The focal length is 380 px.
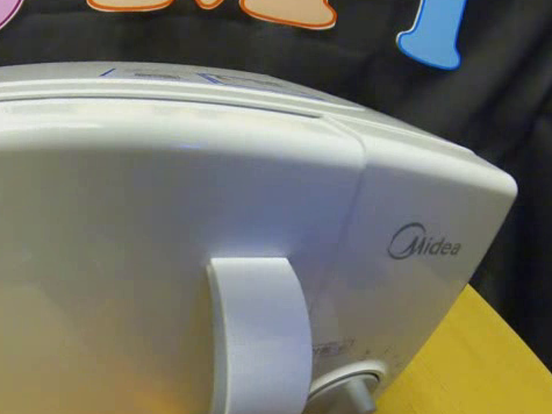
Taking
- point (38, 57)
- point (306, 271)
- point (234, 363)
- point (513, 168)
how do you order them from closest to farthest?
point (234, 363)
point (306, 271)
point (38, 57)
point (513, 168)

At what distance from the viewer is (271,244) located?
8.6cm

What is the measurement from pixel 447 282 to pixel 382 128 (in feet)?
0.202

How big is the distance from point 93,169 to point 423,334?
130 millimetres

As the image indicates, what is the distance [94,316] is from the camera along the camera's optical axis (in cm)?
8.1

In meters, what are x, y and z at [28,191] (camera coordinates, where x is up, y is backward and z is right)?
(0.006, -0.063, -0.049)

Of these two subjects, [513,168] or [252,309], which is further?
[513,168]

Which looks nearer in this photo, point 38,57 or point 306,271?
point 306,271

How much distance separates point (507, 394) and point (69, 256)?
41.9cm

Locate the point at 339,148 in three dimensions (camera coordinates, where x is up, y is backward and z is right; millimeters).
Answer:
(15, -83, 15)

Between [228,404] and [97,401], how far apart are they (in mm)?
63

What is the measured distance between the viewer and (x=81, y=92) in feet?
0.270

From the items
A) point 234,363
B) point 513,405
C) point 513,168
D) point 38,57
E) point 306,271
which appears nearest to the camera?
point 234,363

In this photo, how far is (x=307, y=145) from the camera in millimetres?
80

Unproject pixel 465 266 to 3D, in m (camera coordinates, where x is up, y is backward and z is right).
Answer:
(-0.020, -0.117, 0.067)

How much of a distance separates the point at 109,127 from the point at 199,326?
6.1cm

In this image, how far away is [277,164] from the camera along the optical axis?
0.253ft

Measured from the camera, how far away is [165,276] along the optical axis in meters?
0.082

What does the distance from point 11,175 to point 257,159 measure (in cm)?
5.0

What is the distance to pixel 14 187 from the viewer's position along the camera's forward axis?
61mm

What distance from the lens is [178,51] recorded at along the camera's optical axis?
477 mm

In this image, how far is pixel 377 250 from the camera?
0.322 feet

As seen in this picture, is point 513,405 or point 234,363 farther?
point 513,405
